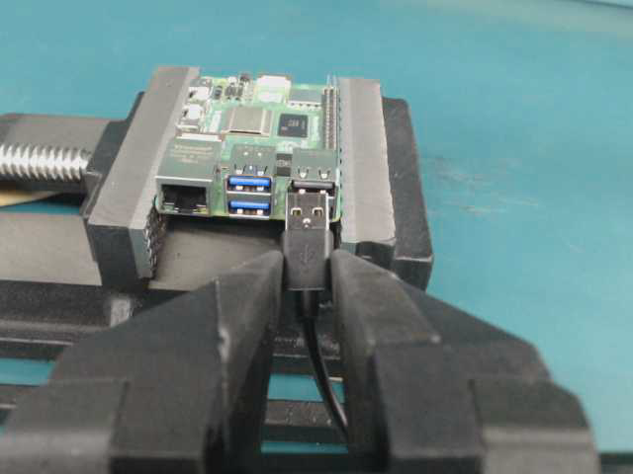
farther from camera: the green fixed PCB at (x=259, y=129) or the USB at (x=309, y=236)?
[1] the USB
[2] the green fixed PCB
[2]
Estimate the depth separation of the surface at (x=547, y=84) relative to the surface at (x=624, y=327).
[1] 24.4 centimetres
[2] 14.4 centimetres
[2]
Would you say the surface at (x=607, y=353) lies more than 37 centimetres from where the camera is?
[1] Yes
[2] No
[2]
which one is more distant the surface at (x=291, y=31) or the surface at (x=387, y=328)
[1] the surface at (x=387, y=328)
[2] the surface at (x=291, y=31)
[2]
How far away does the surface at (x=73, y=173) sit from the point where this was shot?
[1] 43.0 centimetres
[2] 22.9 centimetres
[2]
